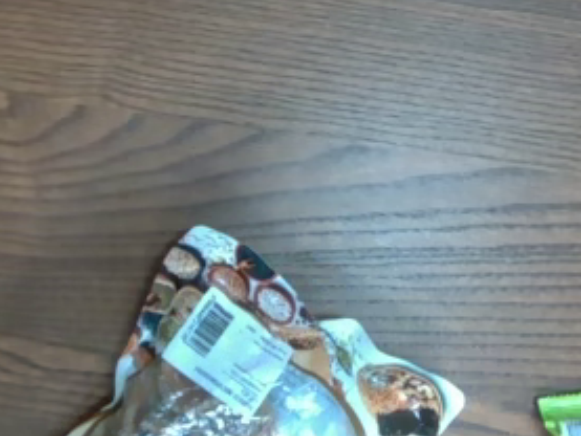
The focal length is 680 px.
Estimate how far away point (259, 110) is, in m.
0.352
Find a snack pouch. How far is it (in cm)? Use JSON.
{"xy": [265, 426], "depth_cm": 30.1}
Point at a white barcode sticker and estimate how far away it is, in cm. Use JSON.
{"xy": [223, 351], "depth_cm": 30.7}
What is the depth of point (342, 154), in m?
0.351
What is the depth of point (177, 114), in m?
0.351
